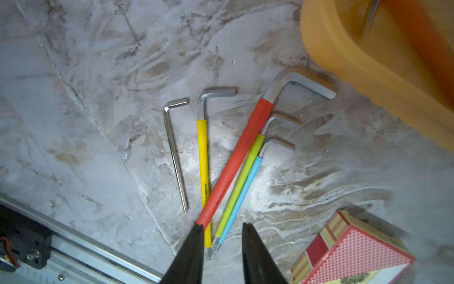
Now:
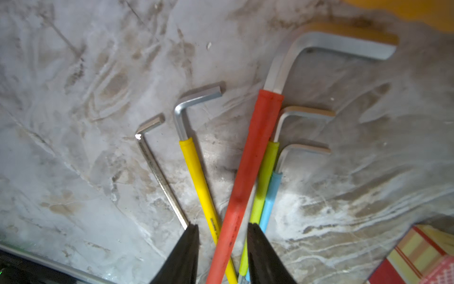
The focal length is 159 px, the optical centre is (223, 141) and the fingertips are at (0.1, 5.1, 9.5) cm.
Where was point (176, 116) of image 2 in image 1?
[200, 102]
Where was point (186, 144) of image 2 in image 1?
[202, 122]
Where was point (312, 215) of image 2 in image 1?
[276, 194]
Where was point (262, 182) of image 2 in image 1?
[248, 162]
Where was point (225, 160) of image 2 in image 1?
[225, 141]
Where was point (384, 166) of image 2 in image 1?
[325, 165]
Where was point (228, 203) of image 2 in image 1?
[219, 176]
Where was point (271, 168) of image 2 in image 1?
[256, 153]
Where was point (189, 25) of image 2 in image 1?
[224, 46]
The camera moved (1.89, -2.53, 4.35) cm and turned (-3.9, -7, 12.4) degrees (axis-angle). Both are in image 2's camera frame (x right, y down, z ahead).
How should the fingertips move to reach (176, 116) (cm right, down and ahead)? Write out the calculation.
Same point in image 1: (200, 102)
Lens distortion: small
With the camera's turn undone = (200, 102) rotated by (3.9, 7, -12.4) degrees = (210, 95)
Parallax in x = 210 - 176 = 34 px
Pixels from centre = 210 - 223 = -13 px
Depth = (focal length × move right - pixels from centre × move ahead) / parallax = (159 × 1.89 - (-13) × 4.35) / 34 = (300.51 - (-56.55)) / 34 = 357.06 / 34 = 10.5 cm
Right of the camera ≈ -3.1 cm
Down from the camera ≈ -1.5 cm
Offset = (right, down, depth) - fingertips = (-3.1, -1.5, 10.5) - (0.1, 5.1, 9.5) = (-3.2, -6.6, 1.0) cm
Between the fingers? no
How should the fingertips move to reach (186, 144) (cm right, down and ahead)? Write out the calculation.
Same point in image 1: (202, 122)
Lens distortion: small
With the camera's turn undone = (202, 122) rotated by (3.9, 7, -12.4) degrees = (217, 114)
Parallax in x = 217 - 186 = 31 px
Pixels from centre = 217 - 223 = -6 px
Depth = (focal length × move right - pixels from centre × move ahead) / parallax = (159 × 1.89 - (-6) × 4.35) / 31 = (300.51 - (-26.1)) / 31 = 326.61 / 31 = 10.5 cm
Right of the camera = (x - centre x) × depth / focal length = (186 - 223) × 10.5 / 159 = -2.4 cm
Down from the camera = (y - centre y) × depth / focal length = (144 - 141) × 10.5 / 159 = 0.2 cm
Offset = (right, down, depth) - fingertips = (-2.4, 0.2, 10.5) - (0.1, 5.1, 9.5) = (-2.5, -4.9, 1.0) cm
Between the fingers? no
